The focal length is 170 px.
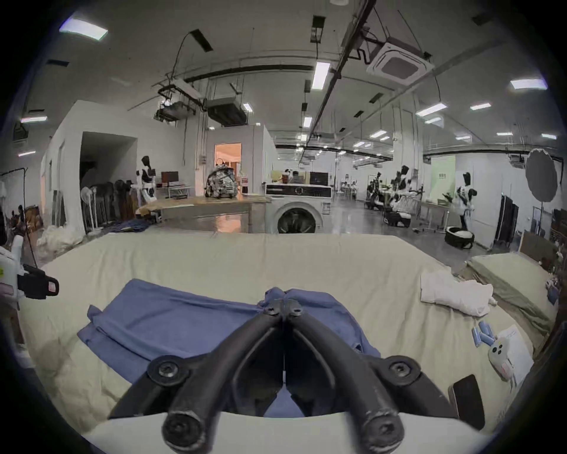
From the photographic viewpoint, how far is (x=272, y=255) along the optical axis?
684mm

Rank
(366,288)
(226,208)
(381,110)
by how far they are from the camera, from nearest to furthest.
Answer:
(366,288) < (226,208) < (381,110)

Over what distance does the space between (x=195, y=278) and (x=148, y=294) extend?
0.165 meters

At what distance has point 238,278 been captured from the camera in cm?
50.9

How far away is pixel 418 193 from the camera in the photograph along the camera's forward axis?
3428 millimetres

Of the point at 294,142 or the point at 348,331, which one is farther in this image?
the point at 294,142

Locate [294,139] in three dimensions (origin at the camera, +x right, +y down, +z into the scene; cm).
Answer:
(52.6, -426.5, 744.0)

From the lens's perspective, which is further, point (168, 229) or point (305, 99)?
point (305, 99)

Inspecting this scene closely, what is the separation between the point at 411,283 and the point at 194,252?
2.835 feet

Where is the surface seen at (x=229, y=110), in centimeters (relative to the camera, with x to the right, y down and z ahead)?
(-174.4, -377.5, 442.0)

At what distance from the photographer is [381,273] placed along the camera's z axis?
0.536m

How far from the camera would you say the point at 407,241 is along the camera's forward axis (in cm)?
264.6

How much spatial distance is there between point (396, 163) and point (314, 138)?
156.50 inches

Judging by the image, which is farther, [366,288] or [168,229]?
[168,229]

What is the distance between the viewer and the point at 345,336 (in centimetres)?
28.9

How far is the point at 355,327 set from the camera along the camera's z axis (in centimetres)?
30.8

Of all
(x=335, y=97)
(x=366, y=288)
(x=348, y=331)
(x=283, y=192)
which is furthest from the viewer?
(x=335, y=97)

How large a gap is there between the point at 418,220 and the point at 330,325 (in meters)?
5.902

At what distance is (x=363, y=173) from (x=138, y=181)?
26.796 ft

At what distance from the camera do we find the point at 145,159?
2.713 m

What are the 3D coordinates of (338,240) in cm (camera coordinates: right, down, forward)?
(29.6, 7.1, 87.1)

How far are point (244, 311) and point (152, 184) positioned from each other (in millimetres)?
4127

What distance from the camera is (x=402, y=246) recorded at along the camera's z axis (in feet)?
2.589
